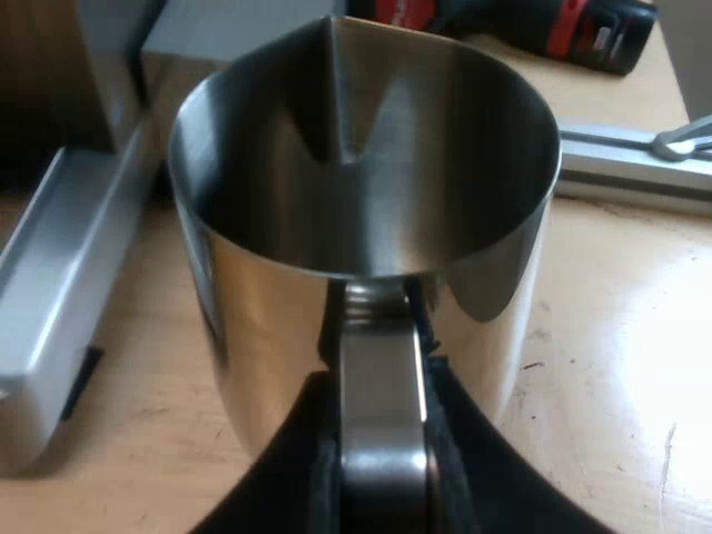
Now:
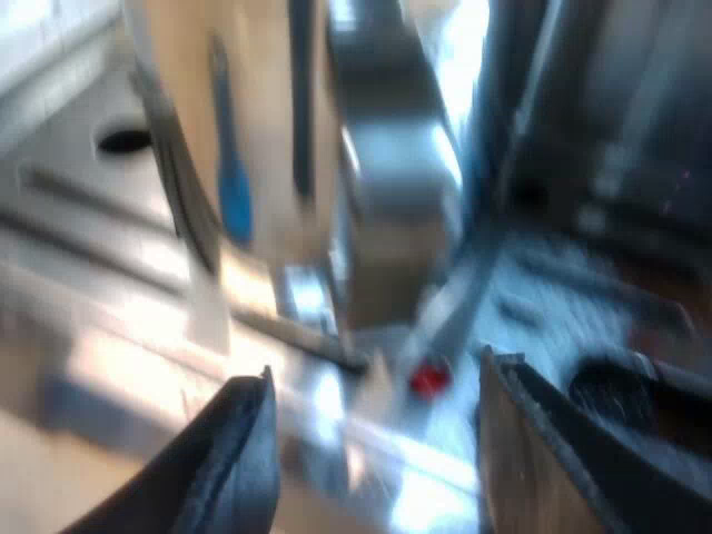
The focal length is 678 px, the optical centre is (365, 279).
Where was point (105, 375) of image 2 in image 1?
out of view
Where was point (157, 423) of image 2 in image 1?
out of view
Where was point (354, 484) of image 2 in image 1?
out of view
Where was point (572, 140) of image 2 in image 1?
out of view
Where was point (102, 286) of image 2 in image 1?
out of view
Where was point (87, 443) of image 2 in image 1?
out of view
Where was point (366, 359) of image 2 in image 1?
out of view
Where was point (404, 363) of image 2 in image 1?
out of view
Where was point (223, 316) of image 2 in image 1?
out of view
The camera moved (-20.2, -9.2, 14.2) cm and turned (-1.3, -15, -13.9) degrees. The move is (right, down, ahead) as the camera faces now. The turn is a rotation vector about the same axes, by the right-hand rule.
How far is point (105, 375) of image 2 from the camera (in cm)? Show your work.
Match in image 1: out of view, so can't triangulate
Depth ≈ 15.8 cm
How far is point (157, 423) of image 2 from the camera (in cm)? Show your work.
Match in image 1: out of view, so can't triangulate
Depth ≈ 15.3 cm
